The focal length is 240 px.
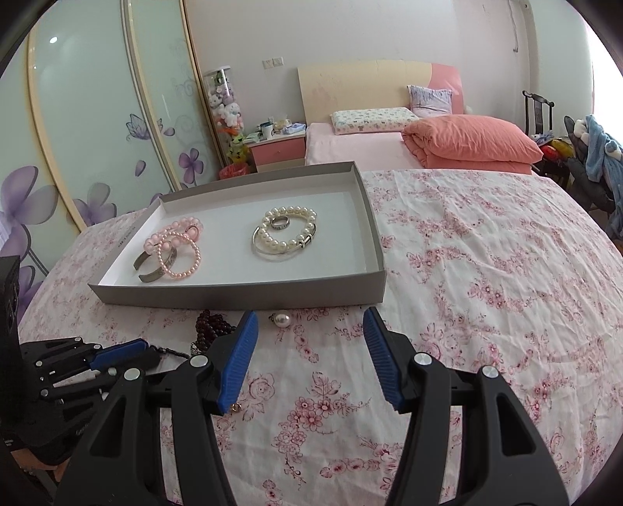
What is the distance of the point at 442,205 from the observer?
0.258m

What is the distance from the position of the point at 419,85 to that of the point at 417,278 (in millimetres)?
2212

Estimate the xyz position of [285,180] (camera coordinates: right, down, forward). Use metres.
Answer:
(-0.036, -0.102, 0.327)

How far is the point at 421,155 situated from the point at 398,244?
110.6 cm

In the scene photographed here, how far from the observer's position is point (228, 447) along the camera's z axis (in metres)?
0.105

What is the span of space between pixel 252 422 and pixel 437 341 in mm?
133

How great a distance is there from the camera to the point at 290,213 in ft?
0.919

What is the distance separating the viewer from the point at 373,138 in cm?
140.7

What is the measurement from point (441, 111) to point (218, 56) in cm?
202.6

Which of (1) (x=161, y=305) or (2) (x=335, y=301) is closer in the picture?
(2) (x=335, y=301)

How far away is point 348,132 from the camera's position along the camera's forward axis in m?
1.538

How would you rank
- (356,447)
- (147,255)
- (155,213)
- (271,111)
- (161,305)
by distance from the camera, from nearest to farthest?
(356,447) < (161,305) < (147,255) < (155,213) < (271,111)

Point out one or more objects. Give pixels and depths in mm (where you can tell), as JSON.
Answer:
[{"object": "floral bedspread", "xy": [486, 295], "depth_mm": 159}, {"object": "white pearl bracelet", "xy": [288, 230]}]

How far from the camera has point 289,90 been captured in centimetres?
175.9

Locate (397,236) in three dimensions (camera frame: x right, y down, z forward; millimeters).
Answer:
(87, -16, 231)

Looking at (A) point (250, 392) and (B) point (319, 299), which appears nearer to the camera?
(A) point (250, 392)

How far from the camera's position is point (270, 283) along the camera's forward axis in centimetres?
16.0

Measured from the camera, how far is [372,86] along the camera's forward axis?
5.374 feet
